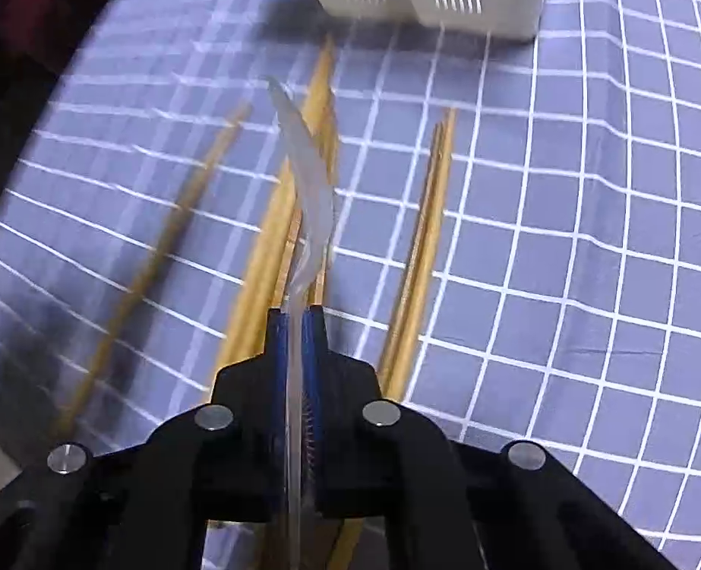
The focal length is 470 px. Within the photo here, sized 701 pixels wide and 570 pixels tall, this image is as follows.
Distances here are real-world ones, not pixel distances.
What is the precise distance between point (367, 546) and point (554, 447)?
0.277 feet

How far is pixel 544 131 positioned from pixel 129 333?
23.4 cm

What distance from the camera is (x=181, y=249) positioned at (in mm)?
237

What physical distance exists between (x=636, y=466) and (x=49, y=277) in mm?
340

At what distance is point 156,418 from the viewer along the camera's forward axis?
0.712 ft

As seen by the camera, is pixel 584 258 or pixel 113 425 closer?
pixel 584 258

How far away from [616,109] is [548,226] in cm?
7.0

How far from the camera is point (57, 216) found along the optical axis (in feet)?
0.91

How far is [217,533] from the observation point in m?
0.19

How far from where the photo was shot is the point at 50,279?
262 millimetres

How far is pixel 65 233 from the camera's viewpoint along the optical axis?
26.8cm

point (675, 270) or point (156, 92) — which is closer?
point (675, 270)

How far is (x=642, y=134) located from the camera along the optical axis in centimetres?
18.1

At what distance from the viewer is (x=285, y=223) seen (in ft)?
0.72

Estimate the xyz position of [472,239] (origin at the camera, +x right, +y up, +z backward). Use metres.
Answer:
(0.052, 0.018, -0.195)

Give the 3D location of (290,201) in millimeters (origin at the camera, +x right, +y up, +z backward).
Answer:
(-29, 40, -221)

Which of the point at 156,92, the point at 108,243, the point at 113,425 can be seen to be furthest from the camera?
the point at 156,92

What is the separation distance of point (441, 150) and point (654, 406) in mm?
149

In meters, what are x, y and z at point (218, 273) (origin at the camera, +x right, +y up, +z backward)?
(-0.065, 0.005, -0.227)

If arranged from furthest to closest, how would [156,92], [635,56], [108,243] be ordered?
[156,92], [108,243], [635,56]

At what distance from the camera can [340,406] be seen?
0.09 m

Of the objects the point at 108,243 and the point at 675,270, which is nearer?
the point at 675,270

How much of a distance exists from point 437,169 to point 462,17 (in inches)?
3.37
